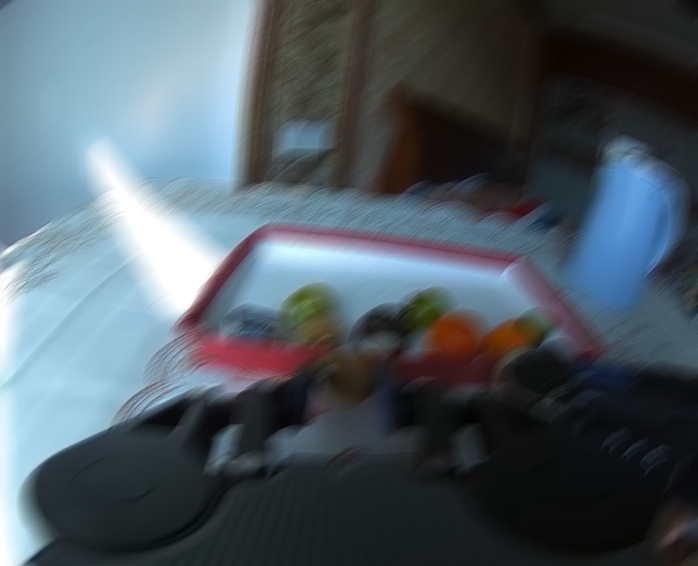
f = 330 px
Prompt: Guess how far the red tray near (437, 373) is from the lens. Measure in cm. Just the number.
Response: 19.5

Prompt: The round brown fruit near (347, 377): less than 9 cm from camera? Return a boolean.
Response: false

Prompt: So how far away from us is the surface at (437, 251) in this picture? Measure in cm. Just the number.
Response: 35.8

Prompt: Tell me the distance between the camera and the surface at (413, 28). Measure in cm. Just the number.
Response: 103.6

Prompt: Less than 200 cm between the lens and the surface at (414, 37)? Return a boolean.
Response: true

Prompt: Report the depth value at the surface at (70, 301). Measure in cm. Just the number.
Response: 22.5

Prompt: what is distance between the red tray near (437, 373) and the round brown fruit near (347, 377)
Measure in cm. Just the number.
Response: 8.3

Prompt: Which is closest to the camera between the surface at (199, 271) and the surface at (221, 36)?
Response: surface at (199, 271)

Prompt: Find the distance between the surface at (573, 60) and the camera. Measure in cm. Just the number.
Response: 214.0

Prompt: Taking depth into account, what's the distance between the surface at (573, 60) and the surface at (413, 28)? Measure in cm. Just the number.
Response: 275.8

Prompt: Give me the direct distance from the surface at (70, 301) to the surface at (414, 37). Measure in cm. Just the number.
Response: 148.9

